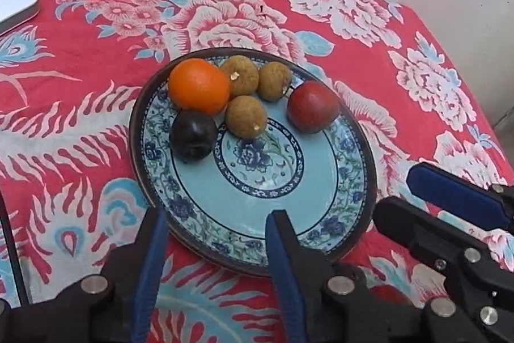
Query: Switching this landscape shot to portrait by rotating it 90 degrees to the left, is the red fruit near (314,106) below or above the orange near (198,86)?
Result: above
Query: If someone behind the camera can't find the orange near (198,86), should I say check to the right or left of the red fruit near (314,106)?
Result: left
